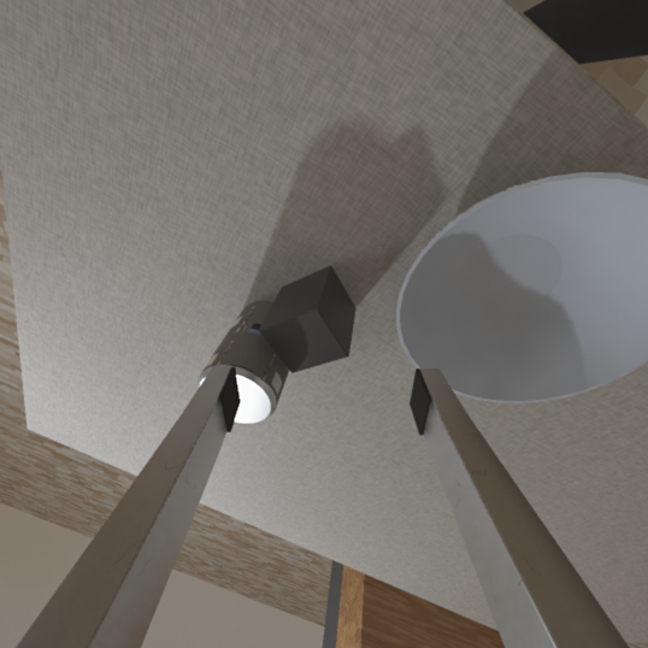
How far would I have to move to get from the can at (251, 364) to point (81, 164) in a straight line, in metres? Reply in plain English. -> The actual distance between the can at (251, 364) and point (81, 164) is close to 0.246m.
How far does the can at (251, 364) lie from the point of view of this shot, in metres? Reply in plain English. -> From the lens, the can at (251, 364) is about 0.265m away.
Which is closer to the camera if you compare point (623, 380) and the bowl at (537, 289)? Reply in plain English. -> Between point (623, 380) and the bowl at (537, 289), the one more in the foreground is the bowl at (537, 289).
